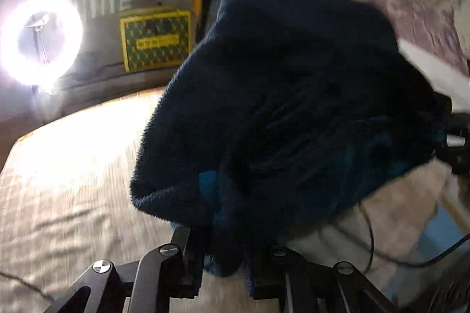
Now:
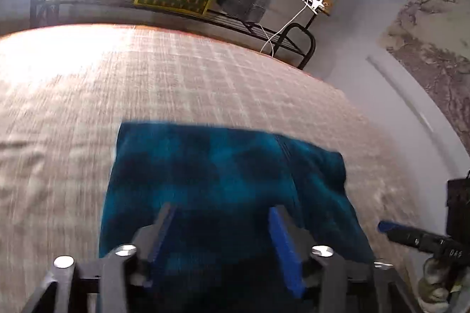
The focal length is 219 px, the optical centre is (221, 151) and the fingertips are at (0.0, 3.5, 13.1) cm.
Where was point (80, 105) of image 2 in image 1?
[122, 171]
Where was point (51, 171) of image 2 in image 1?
[118, 223]
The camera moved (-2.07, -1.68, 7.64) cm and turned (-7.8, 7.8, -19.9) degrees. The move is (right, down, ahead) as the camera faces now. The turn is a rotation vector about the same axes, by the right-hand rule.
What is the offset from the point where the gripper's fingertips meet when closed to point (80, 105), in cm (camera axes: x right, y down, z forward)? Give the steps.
In image 1: (122, 171)
Lens distortion: too large to triangulate
Depth by eye ≈ 24.5 cm
Right of the camera ≈ -19.0 cm
Down from the camera ≈ -6.1 cm
Offset = (right, down, depth) − fingertips = (-19.0, -6.1, 24.5) − (0.0, 3.5, 13.1) = (-19.0, -9.6, 11.4) cm
Between the fingers? no
